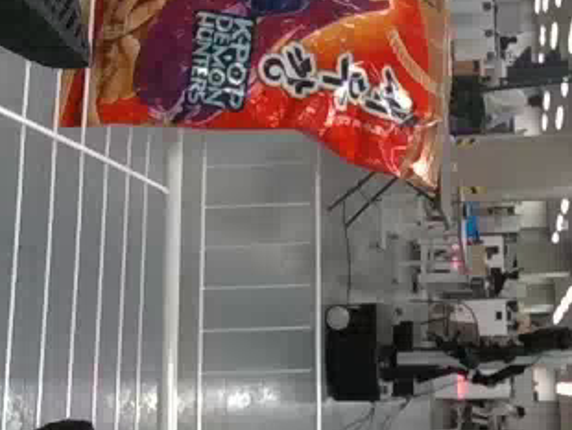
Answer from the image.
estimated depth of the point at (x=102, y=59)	40.3 centimeters
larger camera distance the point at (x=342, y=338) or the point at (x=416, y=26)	The point at (x=342, y=338)
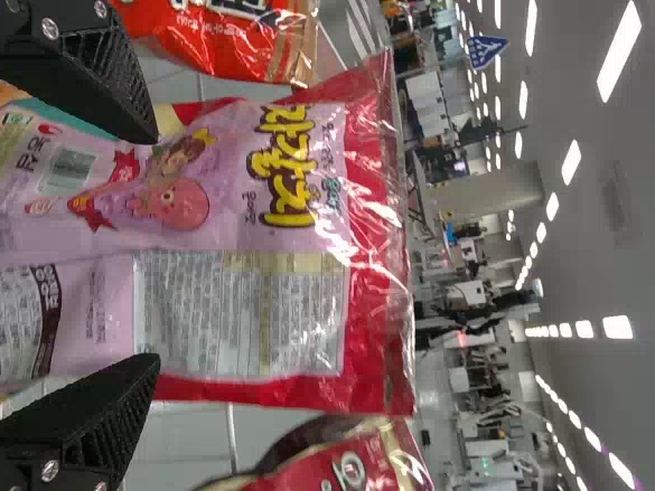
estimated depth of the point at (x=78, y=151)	21.4 centimeters
